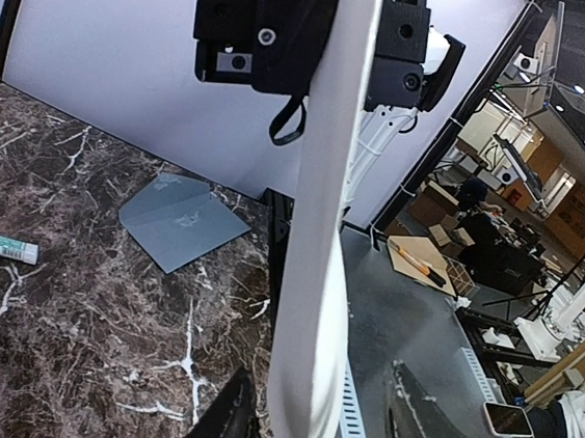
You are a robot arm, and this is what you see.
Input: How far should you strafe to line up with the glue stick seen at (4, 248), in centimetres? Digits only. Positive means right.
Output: -35.1
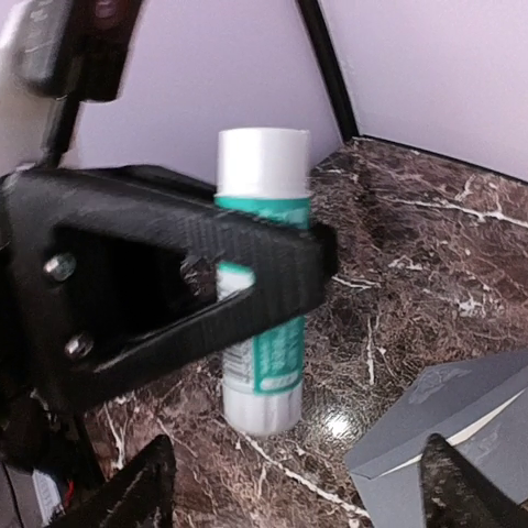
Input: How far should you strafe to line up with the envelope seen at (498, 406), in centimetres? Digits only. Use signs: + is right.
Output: 19.3
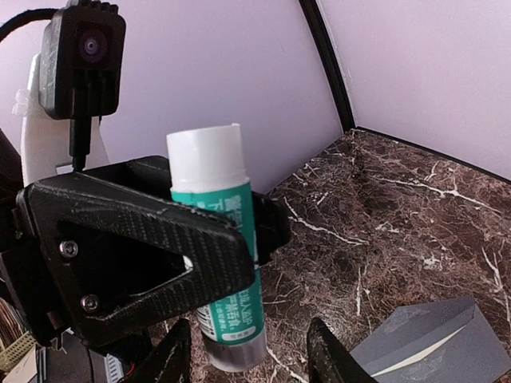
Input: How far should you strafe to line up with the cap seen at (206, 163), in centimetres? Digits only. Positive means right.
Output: -1.1
